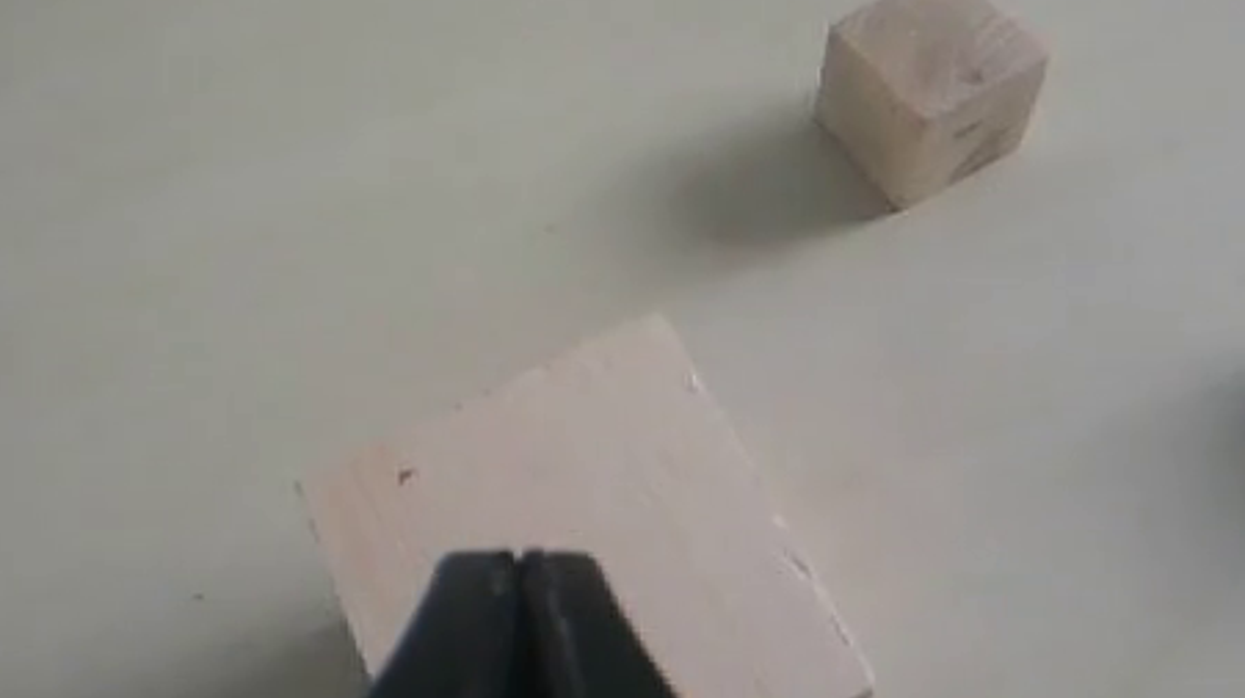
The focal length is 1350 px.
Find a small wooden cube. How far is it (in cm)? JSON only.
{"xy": [928, 70], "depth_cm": 33.8}
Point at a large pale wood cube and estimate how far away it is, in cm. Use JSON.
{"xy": [605, 456], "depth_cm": 25.4}
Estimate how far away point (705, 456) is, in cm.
25.2
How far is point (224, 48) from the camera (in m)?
0.418
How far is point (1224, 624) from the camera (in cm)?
30.5
